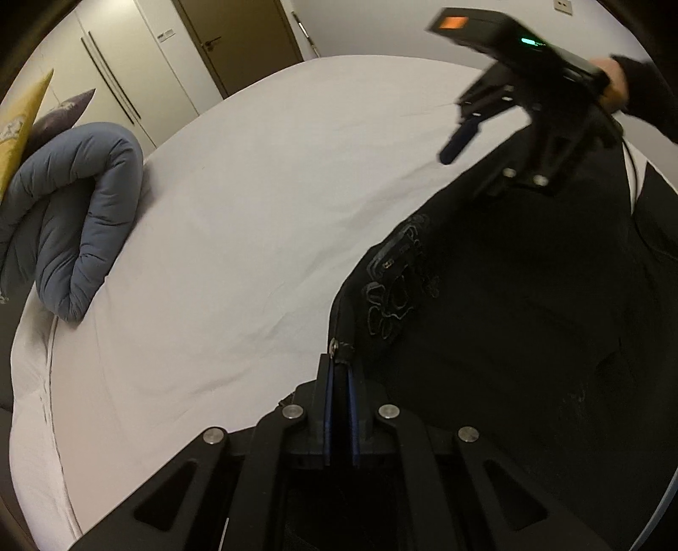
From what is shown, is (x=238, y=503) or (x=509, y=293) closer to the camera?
(x=238, y=503)

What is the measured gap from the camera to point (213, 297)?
27.3cm

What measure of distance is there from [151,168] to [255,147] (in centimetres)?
62.0

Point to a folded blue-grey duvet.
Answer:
(76,211)

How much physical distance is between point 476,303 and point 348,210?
164 mm

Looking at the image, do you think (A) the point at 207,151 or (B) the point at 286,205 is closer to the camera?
(B) the point at 286,205

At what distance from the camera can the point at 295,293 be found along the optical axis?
24.4 cm

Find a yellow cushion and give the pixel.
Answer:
(21, 118)

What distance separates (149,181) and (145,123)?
57.76 inches

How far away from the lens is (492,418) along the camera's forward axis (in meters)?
0.153

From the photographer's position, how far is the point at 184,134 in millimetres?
777

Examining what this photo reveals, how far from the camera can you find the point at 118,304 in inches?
13.38

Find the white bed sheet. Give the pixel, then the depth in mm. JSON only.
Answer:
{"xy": [254, 211], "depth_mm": 325}

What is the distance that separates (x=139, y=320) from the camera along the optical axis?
0.301 meters

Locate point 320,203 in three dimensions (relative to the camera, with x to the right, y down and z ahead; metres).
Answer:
(-0.024, -0.103, 0.294)

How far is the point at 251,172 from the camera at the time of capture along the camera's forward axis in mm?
384

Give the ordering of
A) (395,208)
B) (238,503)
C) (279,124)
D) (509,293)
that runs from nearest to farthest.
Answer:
(238,503) → (509,293) → (395,208) → (279,124)

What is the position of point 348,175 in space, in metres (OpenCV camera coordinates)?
(0.009, -0.147, 0.308)

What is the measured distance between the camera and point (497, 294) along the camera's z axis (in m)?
0.193

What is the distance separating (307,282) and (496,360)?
181 millimetres
